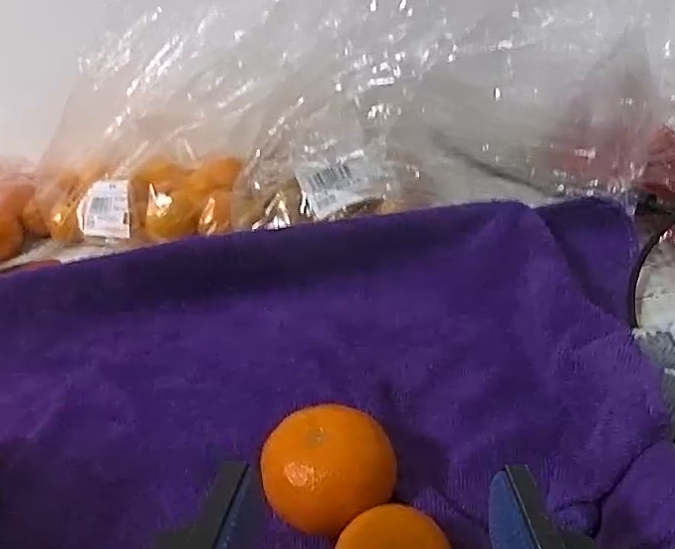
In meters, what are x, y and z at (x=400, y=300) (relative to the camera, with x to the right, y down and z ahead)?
(0.028, 0.011, 0.268)

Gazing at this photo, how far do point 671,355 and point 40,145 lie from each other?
484 mm

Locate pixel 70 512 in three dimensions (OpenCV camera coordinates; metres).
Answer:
(-0.098, 0.083, 0.194)

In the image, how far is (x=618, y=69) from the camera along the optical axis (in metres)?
0.250

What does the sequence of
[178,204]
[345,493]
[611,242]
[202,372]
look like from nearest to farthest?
1. [345,493]
2. [202,372]
3. [611,242]
4. [178,204]

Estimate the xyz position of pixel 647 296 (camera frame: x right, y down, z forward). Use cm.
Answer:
(14.1, 0.8, 25.3)

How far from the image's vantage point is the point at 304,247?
285 millimetres

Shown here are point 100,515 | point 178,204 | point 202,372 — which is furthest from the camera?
point 178,204

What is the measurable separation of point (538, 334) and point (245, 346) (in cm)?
12.5

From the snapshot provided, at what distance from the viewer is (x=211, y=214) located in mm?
364

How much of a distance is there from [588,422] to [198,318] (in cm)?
19.0

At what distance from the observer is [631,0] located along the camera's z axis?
222 mm

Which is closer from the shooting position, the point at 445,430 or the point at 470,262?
the point at 445,430

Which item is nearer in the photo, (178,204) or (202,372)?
(202,372)

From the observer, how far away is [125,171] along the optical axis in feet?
1.279

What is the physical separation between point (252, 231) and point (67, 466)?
0.137 m

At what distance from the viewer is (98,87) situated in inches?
15.16

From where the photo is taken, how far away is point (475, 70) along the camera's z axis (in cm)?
27.5

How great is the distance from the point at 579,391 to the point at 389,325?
0.101m

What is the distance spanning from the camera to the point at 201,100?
0.374 meters

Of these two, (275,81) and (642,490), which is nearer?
(642,490)

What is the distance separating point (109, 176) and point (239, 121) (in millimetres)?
103

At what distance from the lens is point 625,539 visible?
131mm
